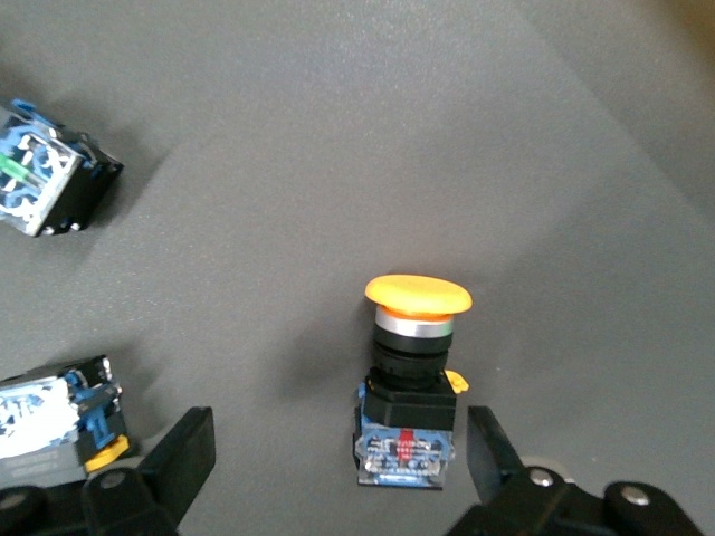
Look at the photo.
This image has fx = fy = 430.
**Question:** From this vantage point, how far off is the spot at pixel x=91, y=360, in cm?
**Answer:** 17.0 cm

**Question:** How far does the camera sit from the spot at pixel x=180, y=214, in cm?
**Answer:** 17.2 cm

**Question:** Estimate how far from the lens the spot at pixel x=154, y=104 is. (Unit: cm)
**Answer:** 16.6 cm

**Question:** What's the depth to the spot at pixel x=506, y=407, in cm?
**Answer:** 18.7 cm

